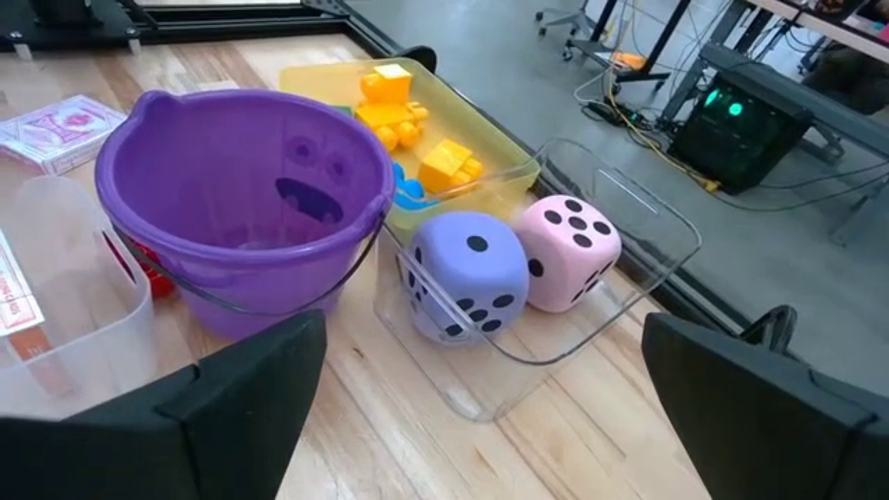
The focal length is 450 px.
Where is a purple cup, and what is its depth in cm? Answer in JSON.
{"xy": [245, 209], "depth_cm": 36.8}
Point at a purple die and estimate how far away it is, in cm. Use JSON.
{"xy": [470, 275], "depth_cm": 32.2}
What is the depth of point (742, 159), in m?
2.44
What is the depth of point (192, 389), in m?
0.07
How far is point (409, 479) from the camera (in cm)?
29.7
